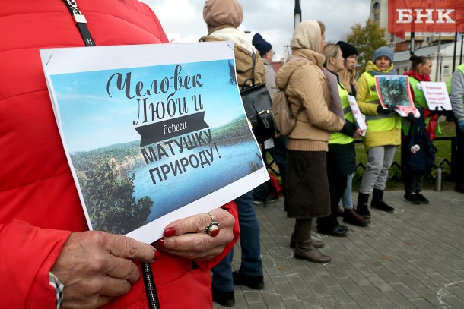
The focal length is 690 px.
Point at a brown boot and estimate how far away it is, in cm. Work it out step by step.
Location: (312, 255)
Endpoints: (295, 251), (331, 259)
Apparent size = sqrt((331 - 295)^2 + (259 - 251)^2) = 37 px
True size ≈ 25.6 cm
Depth = focal length * true size / apparent size = 690 * 25.6 / 37 = 477.4 cm
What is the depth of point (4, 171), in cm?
237.3
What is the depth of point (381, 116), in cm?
573.2
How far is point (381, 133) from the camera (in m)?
5.701
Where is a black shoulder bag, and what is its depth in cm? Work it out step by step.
Location: (258, 108)
Endpoints: (252, 52), (265, 140)
Apparent size = sqrt((265 - 252)^2 + (140 - 52)^2) = 89 px
True size ≈ 47.7 cm
Depth = focal length * true size / apparent size = 690 * 47.7 / 89 = 369.8 cm
